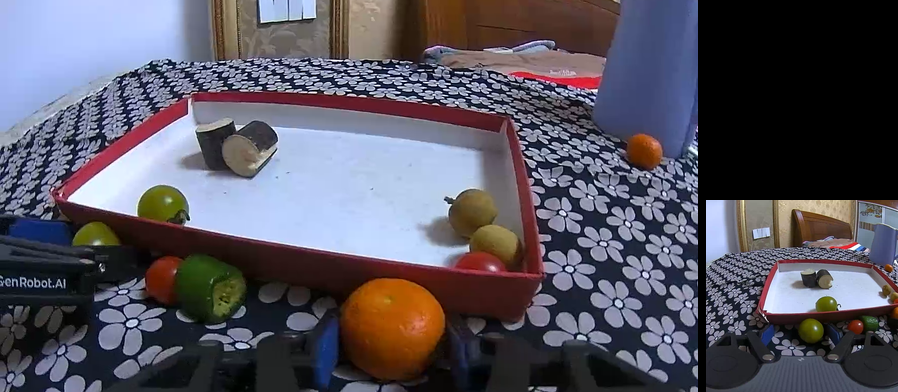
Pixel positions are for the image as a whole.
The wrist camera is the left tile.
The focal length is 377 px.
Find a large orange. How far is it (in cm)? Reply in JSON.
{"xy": [392, 330], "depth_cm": 12.2}
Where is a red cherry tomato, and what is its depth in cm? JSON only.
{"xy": [163, 279], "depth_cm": 16.2}
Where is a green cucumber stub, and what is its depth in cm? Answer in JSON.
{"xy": [212, 289], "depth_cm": 15.7}
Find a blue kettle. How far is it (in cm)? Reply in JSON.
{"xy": [655, 60], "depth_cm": 34.5}
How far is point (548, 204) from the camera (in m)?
0.26
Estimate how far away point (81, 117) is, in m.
0.43
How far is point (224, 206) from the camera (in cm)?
24.2
